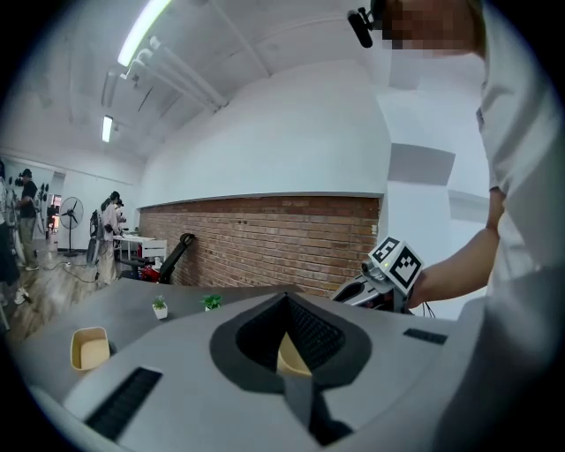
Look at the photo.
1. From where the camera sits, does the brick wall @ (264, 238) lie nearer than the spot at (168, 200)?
Yes.
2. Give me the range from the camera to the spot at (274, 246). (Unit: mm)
It's 1077 mm away.
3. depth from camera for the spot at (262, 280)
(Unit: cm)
Looks like 109.4 cm.
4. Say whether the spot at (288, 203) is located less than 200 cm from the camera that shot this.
Yes.
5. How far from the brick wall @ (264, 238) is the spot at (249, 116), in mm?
About 1305 mm, straight-line.
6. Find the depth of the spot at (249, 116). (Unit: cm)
Roughly 116.1 cm from the viewpoint.
